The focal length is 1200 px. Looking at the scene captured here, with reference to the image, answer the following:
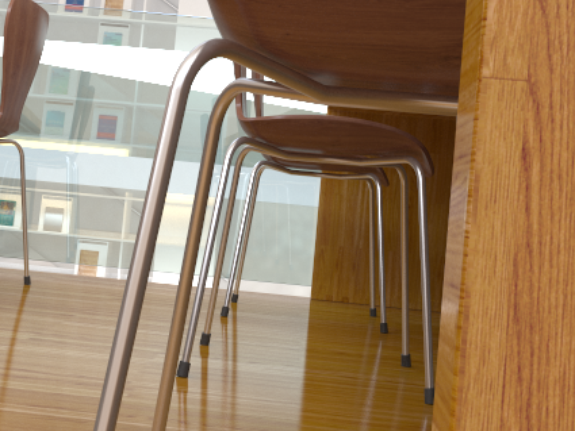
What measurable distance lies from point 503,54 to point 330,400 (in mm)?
1366

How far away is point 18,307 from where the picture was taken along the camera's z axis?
2491 mm

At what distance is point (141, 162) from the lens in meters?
3.53

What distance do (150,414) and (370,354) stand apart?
91cm

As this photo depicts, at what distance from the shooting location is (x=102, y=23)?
352 cm

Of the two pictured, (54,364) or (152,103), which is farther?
(152,103)

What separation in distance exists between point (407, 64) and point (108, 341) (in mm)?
1435

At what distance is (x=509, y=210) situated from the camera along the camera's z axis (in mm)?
379

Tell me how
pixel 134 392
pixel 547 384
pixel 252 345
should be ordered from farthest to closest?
pixel 252 345, pixel 134 392, pixel 547 384

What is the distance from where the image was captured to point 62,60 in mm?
3512

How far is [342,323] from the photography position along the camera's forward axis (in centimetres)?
288

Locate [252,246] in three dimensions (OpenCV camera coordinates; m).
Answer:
(-0.11, 0.09, 3.56)

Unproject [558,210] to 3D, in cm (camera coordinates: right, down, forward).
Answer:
(8, 0, 38)

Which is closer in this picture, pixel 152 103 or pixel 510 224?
pixel 510 224

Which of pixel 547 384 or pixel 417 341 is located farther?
pixel 417 341

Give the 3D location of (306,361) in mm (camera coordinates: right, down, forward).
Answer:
(31, 251, 2108)

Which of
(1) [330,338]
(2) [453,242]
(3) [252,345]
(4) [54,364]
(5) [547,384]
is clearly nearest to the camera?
(5) [547,384]

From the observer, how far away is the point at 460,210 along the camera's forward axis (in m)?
0.40

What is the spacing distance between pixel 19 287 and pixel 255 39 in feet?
7.59

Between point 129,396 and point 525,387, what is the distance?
1229mm

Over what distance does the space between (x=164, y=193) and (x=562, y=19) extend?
360 mm

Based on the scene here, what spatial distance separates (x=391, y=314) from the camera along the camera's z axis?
329 centimetres

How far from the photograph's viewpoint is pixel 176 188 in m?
3.54
